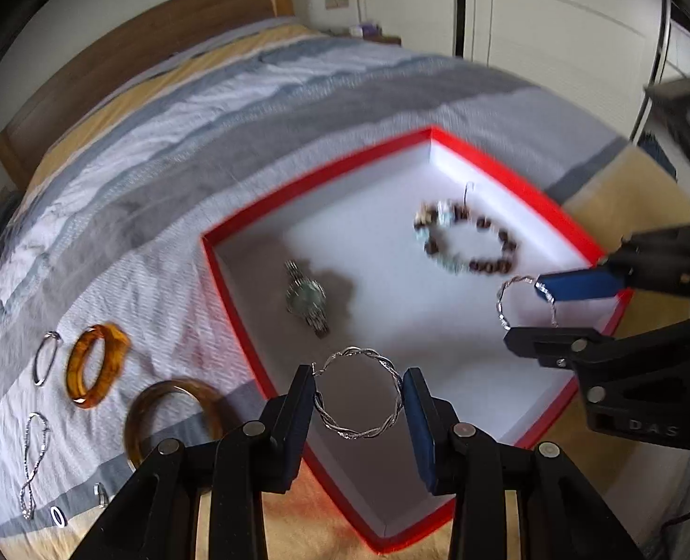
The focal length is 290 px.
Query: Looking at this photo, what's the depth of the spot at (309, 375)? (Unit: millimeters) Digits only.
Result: 108
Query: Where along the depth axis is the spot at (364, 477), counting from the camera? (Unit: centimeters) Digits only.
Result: 12.0
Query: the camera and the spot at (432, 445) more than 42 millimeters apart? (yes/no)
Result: Yes.
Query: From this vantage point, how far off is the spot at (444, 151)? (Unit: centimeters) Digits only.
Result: 21.6
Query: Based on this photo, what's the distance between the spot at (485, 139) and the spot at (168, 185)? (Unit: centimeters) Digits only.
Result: 36.6
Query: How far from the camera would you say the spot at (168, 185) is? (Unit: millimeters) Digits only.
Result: 290
